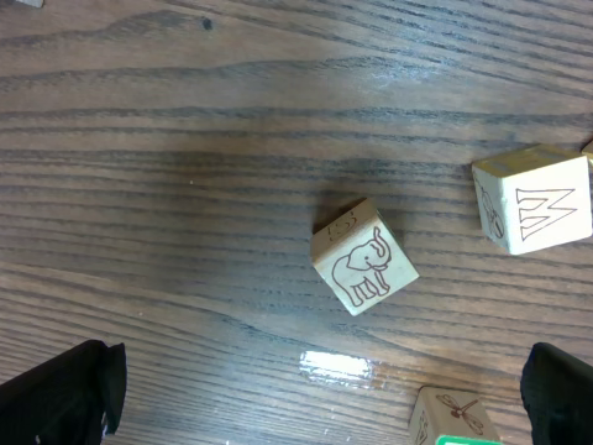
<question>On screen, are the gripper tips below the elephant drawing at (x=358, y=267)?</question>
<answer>yes</answer>
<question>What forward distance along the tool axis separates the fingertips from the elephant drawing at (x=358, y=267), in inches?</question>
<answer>2.2 inches</answer>
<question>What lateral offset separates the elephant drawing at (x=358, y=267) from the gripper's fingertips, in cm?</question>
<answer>right 1.9 centimeters</answer>
